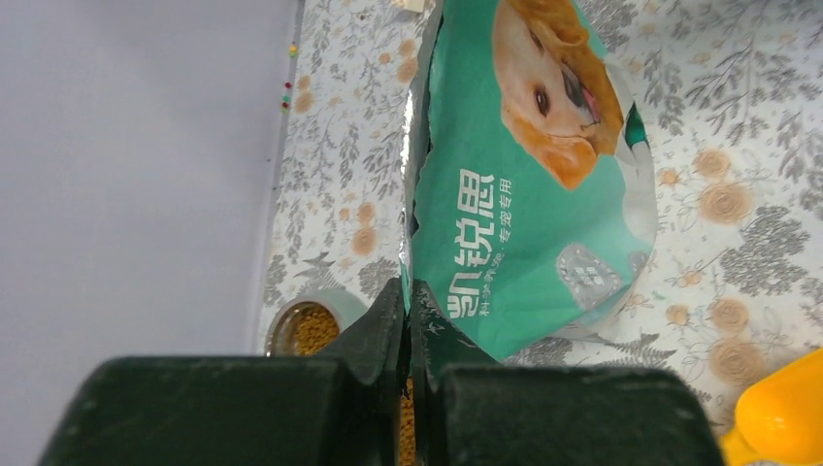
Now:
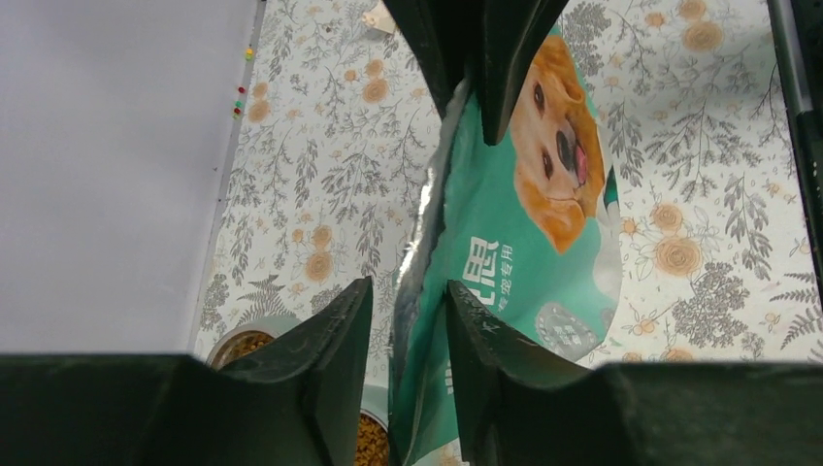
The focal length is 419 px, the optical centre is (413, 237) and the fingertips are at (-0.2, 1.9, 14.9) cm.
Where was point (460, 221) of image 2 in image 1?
[445, 153]
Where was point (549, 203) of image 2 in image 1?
[551, 140]
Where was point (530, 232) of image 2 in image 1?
[530, 167]
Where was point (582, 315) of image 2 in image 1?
[608, 257]
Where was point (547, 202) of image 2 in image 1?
[548, 139]
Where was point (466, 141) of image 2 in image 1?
[440, 70]
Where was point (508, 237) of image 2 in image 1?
[504, 171]
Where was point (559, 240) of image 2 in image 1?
[564, 176]
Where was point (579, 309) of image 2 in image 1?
[605, 251]
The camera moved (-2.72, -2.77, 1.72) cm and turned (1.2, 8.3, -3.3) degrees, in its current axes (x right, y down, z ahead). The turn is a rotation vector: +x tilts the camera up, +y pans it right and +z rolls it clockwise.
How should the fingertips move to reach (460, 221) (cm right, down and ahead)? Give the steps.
Match in image 1: (445, 153)
Lens distortion: small
Without the rotation = (445, 153) rotated by (-1.2, -8.3, 3.3) degrees = (389, 162)
Parallax in x = 389 - 460 = -71 px
Pixels from centre = 389 - 413 = -24 px
Depth = (focal length * move right - pixels from centre * move ahead) / parallax = (419 * (-2.72) - (-24) * 1.72) / (-71) = (-1139.68 - (-41.28)) / (-71) = -1098.4 / (-71) = 15.5 cm
Right of the camera = (x - centre x) * depth / focal length = (460 - 413) * 15.5 / 419 = 1.7 cm
Down from the camera = (y - centre y) * depth / focal length = (221 - 237) * 15.5 / 419 = -0.6 cm
Offset = (right, down, depth) - fingertips = (1.7, -0.6, 15.5) - (-0.2, 1.9, 14.9) = (1.9, -2.5, 0.6) cm
Between the fingers? no
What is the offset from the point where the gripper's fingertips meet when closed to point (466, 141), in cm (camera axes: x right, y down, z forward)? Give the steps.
Match in image 1: (440, 70)
Lens distortion: small
Without the rotation = (440, 70) rotated by (-1.2, -8.3, 3.3) degrees = (389, 80)
Parallax in x = 389 - 466 = -77 px
Pixels from centre = 389 - 413 = -24 px
Depth = (focal length * move right - pixels from centre * move ahead) / parallax = (419 * (-2.72) - (-24) * 1.72) / (-77) = (-1139.68 - (-41.28)) / (-77) = -1098.4 / (-77) = 14.3 cm
Right of the camera = (x - centre x) * depth / focal length = (466 - 413) * 14.3 / 419 = 1.8 cm
Down from the camera = (y - centre y) * depth / focal length = (141 - 237) * 14.3 / 419 = -3.3 cm
Offset = (right, down, depth) - fingertips = (1.8, -3.3, 14.3) - (-0.2, 1.9, 14.9) = (2.0, -5.2, -0.6) cm
Between the fingers? no
